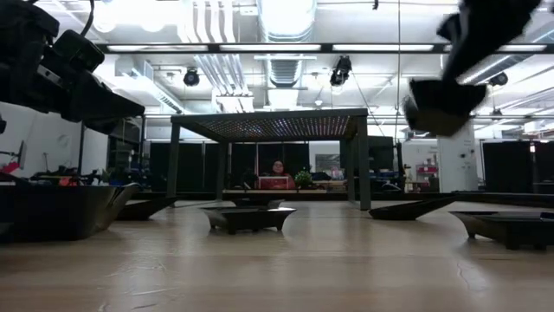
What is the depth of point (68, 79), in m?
0.353
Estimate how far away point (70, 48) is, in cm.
37.2
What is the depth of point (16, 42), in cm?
36.8
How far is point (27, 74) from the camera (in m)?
0.292
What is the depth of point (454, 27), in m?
0.333
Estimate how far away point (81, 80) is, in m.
0.355
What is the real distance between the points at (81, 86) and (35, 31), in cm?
11.4
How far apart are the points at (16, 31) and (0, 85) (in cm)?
7.3
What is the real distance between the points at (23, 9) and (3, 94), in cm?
11.6
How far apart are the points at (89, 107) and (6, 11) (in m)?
0.166
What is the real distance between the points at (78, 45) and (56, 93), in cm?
7.4
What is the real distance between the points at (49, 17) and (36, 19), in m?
0.017
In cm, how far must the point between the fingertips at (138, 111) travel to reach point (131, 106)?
1.1
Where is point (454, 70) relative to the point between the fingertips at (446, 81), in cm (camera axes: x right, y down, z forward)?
0.2, -0.9, -1.1
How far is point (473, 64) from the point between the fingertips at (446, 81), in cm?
3.0
